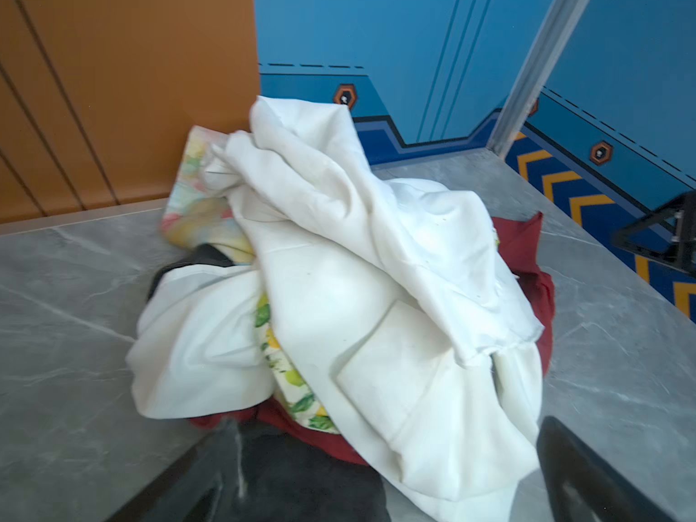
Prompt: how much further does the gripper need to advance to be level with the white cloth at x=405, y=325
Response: 149 mm

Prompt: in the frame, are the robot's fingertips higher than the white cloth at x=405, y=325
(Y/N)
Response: N

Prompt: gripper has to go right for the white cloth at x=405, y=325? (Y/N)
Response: Y

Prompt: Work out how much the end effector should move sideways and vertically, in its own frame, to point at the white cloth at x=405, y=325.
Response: right 13 mm, then down 75 mm

